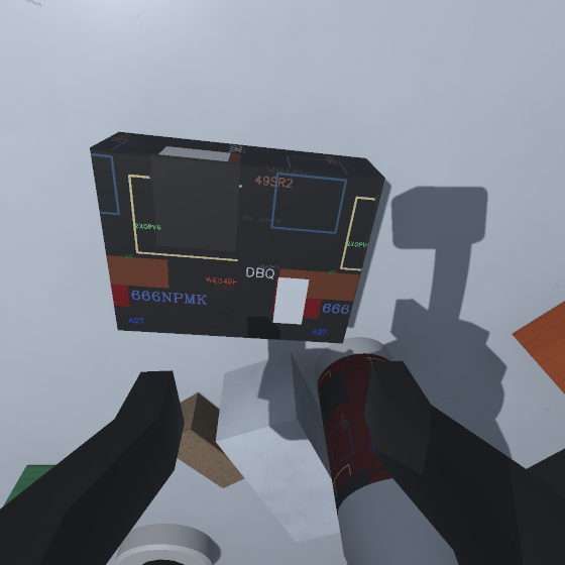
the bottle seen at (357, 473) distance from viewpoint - 163 millimeters
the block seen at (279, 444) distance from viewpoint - 204 millimeters
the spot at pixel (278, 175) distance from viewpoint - 143 millimeters
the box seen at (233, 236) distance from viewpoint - 156 millimeters
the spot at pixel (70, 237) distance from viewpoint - 189 millimeters
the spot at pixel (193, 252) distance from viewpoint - 159 millimeters
